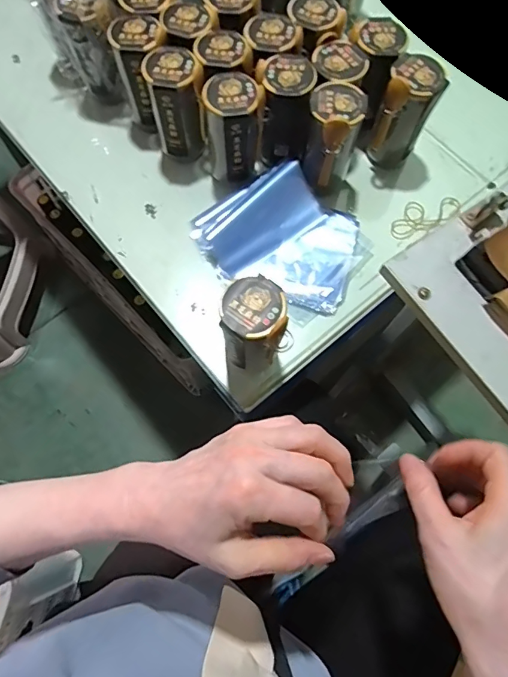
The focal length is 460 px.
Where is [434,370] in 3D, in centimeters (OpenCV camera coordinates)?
(43.3, 7.7, 109.5)

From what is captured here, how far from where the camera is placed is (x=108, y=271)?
1066mm

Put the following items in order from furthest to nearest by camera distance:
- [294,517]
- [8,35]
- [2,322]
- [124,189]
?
[2,322]
[8,35]
[124,189]
[294,517]

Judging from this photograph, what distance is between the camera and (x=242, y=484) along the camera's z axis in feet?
0.899

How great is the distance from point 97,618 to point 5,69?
76.3cm

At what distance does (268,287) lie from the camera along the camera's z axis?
0.455 metres

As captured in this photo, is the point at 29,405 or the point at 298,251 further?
the point at 29,405

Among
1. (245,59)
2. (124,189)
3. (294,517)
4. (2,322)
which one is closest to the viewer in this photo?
(294,517)

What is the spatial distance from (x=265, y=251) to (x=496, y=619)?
0.446 meters

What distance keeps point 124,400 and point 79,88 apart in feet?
2.285

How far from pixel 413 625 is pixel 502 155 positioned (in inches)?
25.58

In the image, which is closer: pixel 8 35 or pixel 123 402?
pixel 8 35

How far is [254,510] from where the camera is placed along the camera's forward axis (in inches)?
10.70

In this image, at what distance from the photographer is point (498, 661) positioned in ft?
0.865

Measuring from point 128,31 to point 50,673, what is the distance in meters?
0.640

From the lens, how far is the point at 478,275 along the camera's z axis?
41.6cm

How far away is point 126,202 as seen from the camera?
24.91 inches

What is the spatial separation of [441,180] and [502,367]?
0.364 meters

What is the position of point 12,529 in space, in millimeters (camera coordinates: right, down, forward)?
(-166, 132, 313)

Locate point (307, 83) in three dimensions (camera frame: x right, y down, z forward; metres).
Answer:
(0.063, -0.300, 0.536)

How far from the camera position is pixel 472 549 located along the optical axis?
0.289 m

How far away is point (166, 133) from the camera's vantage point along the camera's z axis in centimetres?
59.5

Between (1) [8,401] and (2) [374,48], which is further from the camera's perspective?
(1) [8,401]
